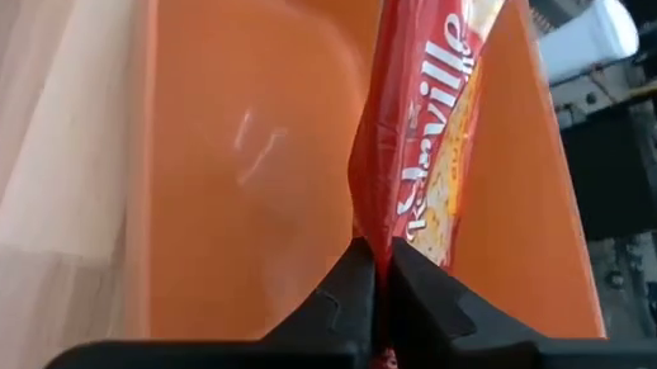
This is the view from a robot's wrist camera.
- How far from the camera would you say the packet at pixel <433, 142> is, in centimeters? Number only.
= 10.9
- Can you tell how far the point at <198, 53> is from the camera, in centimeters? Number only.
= 21.4
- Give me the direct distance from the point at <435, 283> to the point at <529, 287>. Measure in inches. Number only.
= 6.0
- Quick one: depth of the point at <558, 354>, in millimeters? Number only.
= 35
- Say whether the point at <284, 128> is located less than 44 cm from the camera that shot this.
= yep
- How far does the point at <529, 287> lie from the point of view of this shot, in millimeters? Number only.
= 203
